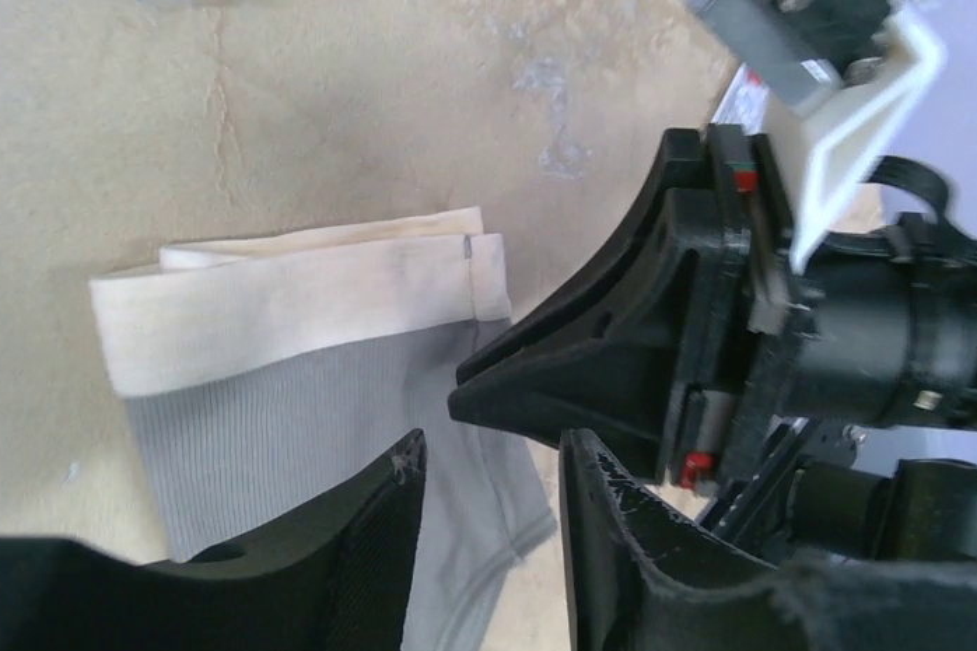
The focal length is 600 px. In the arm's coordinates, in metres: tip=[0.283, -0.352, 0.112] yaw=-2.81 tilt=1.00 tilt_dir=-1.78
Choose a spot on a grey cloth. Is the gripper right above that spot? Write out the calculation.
Grey cloth: at (254, 440)
Where the gripper would land: (339, 398)
Offset right in the picture ≈ -0.032 m
Offset up in the picture ≈ -0.012 m
Picture right, in the arm's axes = (cos(yaw), sin(yaw)) = (cos(-2.81), sin(-2.81)) = (-0.946, -0.326)
Picture up, in the arm's axes = (-sin(yaw), cos(yaw)) = (0.326, -0.946)
Move = offset right * picture right + offset up * picture up = -0.032 * (-0.946, -0.326) + (-0.012) * (0.326, -0.946) = (0.026, 0.022) m
Goal = tip + move = (0.283, -0.352) + (0.026, 0.022) = (0.309, -0.330) m
Distance to move = sqrt(0.026^2 + 0.022^2) = 0.034 m
Lined up (within 0.02 m)? 0.034 >= 0.02, so no
